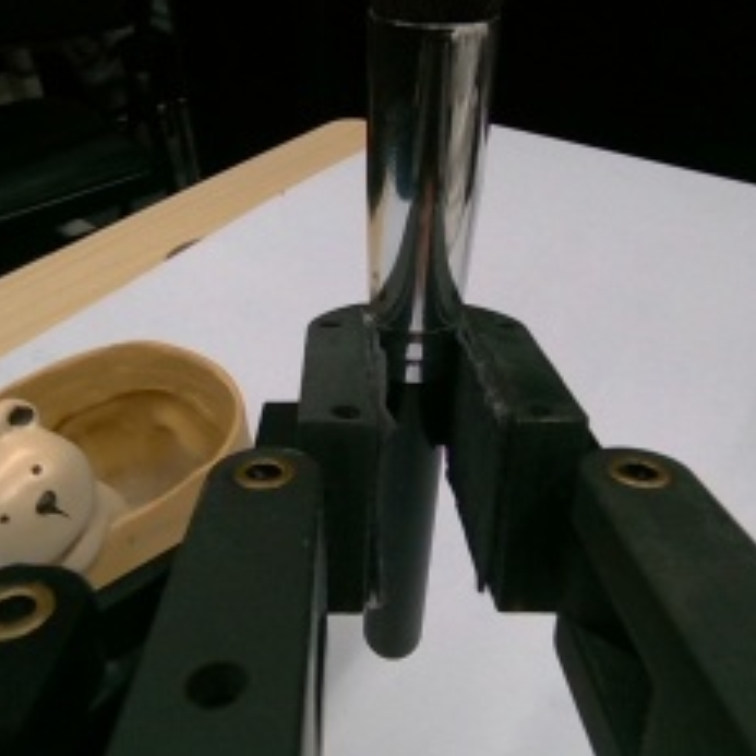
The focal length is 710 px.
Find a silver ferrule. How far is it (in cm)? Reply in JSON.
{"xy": [427, 60], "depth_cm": 7.5}
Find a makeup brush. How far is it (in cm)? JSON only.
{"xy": [433, 11], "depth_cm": 7.4}
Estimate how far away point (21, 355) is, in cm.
33.0
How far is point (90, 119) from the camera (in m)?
1.172
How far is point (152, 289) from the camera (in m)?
0.372
